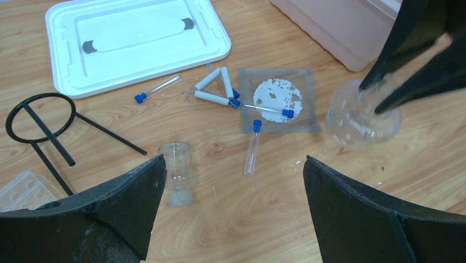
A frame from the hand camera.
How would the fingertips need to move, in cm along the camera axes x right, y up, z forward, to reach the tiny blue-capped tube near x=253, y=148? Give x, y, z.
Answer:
2.5, -0.4, 20.6
